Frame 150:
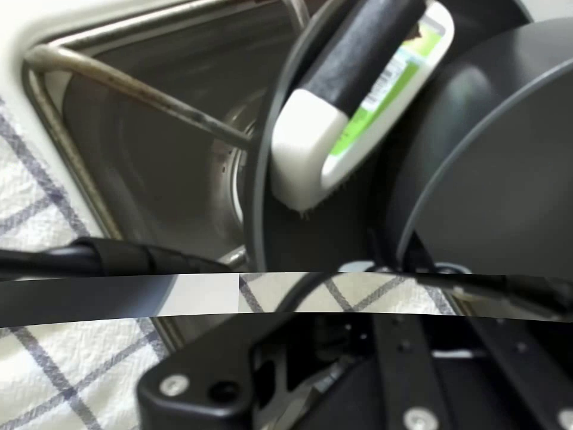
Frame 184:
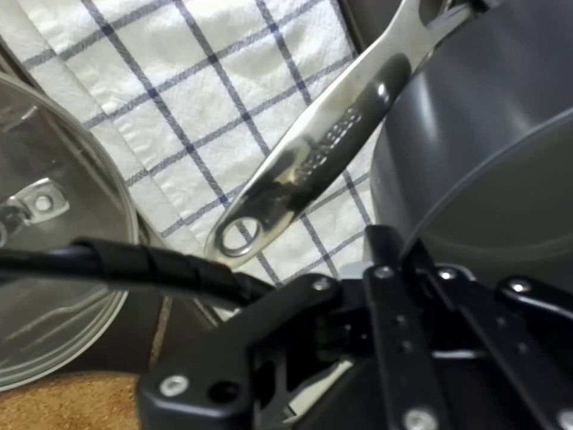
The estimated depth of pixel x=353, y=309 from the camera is 120 millimetres.
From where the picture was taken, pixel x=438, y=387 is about 74 millimetres away.
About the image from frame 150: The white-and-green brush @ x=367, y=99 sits 139 millimetres from the camera.
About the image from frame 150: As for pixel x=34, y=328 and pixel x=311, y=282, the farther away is pixel x=34, y=328.
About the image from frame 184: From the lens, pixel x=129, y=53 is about 238 millimetres away.
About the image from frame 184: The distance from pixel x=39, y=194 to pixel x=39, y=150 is 54 millimetres.
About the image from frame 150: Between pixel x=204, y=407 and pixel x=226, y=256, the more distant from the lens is pixel x=226, y=256.
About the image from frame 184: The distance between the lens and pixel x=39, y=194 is 208 millimetres.
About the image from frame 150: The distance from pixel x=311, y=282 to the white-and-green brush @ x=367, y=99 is 61 millimetres.
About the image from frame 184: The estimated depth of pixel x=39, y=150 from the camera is 250 millimetres.
